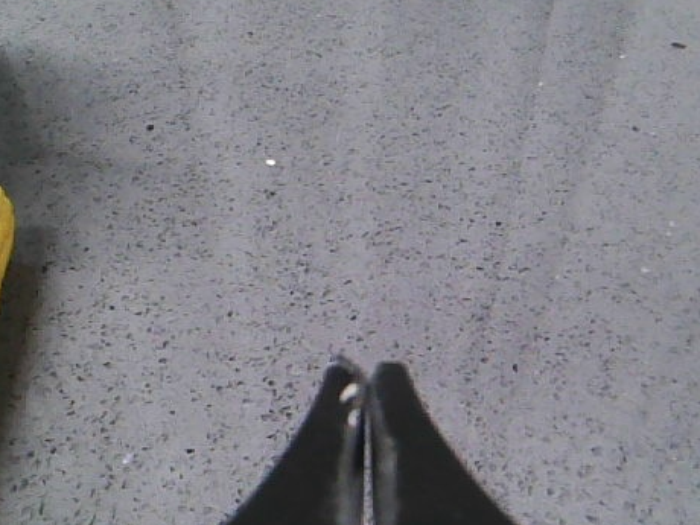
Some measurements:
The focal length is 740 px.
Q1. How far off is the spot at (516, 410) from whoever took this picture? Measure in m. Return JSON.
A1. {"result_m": 0.264}

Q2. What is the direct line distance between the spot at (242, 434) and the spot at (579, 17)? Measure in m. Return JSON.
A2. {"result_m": 0.358}

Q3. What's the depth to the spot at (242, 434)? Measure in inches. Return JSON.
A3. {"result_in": 10.0}

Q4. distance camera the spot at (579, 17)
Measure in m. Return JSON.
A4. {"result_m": 0.473}

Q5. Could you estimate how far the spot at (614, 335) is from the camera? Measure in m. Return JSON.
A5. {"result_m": 0.289}

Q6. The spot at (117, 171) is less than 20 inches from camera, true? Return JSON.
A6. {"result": true}

